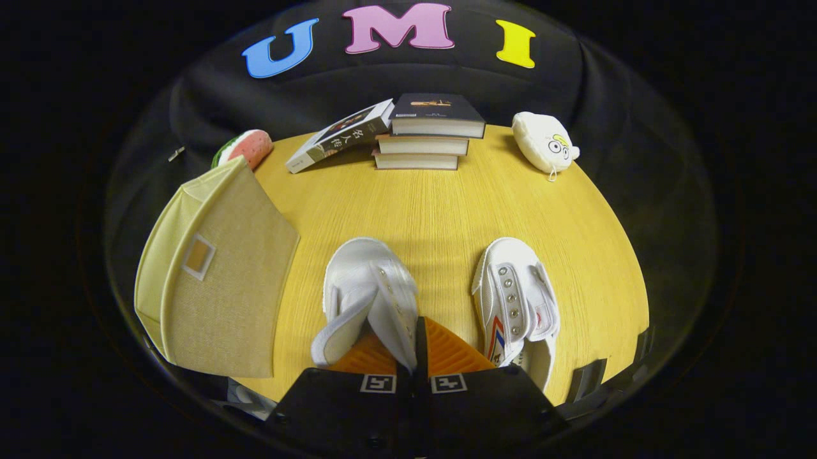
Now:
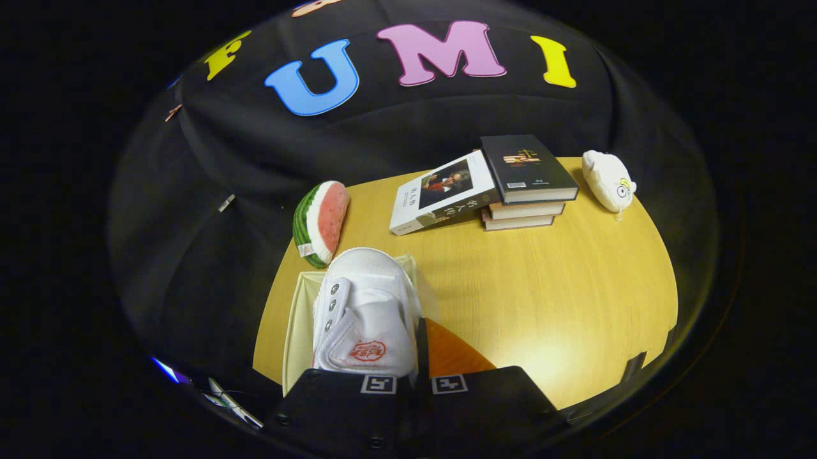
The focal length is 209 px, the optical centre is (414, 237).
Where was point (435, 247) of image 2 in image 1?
[318, 184]
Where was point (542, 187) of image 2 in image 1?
[435, 118]
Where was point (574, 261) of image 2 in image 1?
[479, 206]
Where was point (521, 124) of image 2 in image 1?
[460, 93]
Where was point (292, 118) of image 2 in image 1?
[249, 80]
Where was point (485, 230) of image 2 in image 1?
[376, 169]
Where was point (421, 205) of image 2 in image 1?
[317, 141]
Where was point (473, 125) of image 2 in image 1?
[407, 90]
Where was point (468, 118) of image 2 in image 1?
[403, 82]
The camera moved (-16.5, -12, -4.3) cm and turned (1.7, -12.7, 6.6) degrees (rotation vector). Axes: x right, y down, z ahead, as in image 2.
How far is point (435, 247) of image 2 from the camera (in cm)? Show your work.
In image 1: (318, 184)
Lens distortion: too large to triangulate
Depth ~ 46.4 cm
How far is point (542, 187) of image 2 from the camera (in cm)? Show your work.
In image 1: (435, 118)
Lens distortion: too large to triangulate
Depth ~ 33.5 cm
